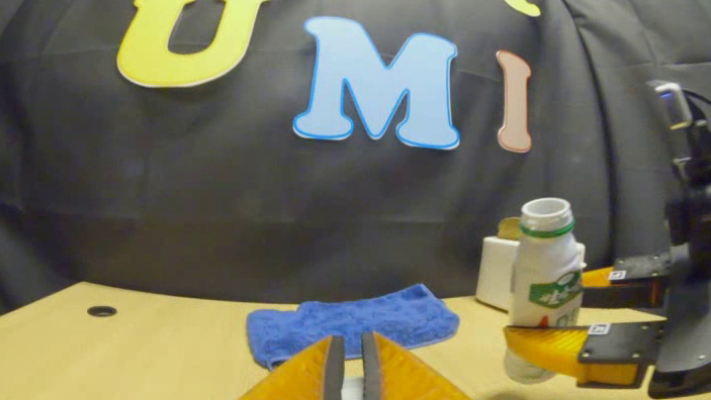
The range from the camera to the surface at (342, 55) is 62.9 cm.
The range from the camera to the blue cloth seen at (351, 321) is 50.3 cm.
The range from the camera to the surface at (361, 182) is 65.0 cm.
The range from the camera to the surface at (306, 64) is 61.1 cm.
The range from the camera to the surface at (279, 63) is 59.7 cm.
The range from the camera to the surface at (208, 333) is 45.6 cm.
